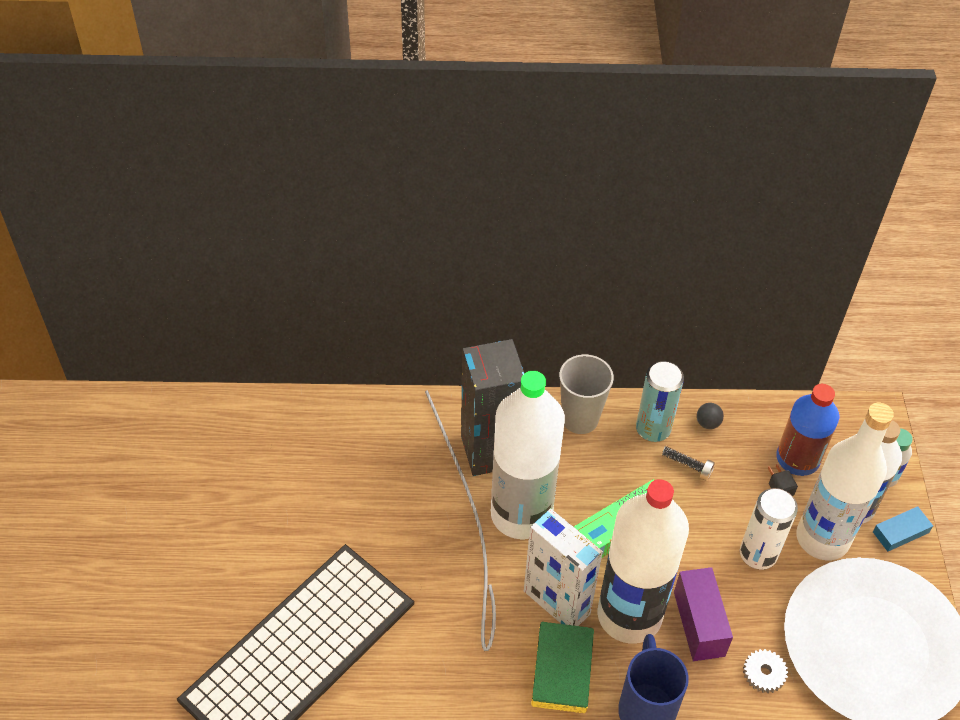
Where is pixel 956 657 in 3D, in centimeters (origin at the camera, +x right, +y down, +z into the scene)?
(62.4, 39.0, 167.1)

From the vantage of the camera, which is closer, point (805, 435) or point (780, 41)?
point (805, 435)

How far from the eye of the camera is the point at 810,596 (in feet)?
5.649

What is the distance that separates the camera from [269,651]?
5.434 ft

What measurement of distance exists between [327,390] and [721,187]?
0.701 meters

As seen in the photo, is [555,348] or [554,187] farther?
[555,348]

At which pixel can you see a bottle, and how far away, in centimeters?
(808, 431), 177.1 centimeters

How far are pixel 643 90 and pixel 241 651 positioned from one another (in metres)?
0.975

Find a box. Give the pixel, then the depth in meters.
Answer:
(561, 569), 1.602 meters

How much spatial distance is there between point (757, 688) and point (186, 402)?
0.915m

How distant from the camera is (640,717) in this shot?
1.566m

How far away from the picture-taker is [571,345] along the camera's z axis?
7.724ft

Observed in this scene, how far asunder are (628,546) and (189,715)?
599mm

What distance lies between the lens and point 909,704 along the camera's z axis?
1.634 m

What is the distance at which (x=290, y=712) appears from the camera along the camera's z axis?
1607 mm

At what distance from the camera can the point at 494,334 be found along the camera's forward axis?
232.9 centimetres

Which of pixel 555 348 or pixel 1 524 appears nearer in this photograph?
pixel 1 524

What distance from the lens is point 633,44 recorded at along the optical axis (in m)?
3.762

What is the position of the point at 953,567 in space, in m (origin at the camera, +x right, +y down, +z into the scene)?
(1.007, 0.441, 2.716)
